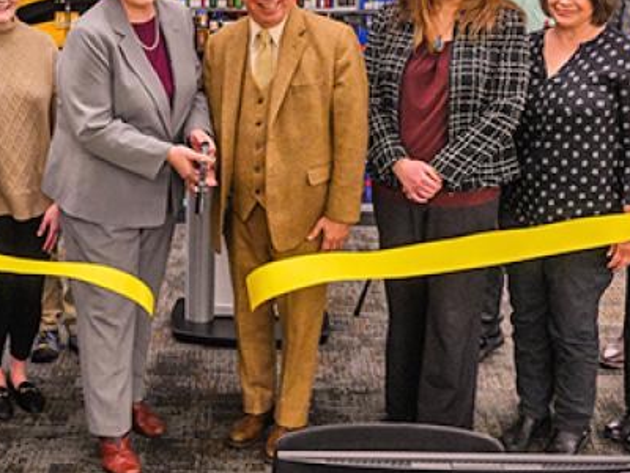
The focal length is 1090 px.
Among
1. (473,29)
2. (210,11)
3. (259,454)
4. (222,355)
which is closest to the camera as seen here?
(473,29)

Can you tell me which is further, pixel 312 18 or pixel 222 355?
pixel 222 355

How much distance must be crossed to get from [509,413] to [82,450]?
159cm

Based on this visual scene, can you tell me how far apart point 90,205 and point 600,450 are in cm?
197

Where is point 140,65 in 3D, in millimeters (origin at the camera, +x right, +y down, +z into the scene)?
(-521, -514, 3219)

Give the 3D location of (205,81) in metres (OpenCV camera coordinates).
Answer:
(-0.35, -0.50, 3.46)

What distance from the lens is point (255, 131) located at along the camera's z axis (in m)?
3.35

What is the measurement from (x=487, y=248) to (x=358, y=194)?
0.42 metres

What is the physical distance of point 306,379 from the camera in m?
3.69

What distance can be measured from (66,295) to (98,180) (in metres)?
1.49

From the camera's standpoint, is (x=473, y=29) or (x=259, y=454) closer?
(x=473, y=29)

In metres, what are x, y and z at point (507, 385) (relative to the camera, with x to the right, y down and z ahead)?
(0.76, 0.59, 4.46)

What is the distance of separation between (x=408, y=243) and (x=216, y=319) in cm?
162

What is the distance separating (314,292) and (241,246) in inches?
11.0

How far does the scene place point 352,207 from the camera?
344 centimetres

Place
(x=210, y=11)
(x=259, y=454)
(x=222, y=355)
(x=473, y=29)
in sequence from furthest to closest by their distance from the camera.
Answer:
(x=210, y=11)
(x=222, y=355)
(x=259, y=454)
(x=473, y=29)

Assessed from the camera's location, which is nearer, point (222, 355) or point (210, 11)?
point (222, 355)

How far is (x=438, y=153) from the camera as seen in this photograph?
10.8 feet

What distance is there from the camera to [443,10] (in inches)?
128

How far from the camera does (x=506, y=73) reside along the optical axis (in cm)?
324

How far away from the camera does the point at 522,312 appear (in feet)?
12.1

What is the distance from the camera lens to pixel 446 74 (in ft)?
10.7

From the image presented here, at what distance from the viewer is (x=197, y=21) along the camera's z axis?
5.97m
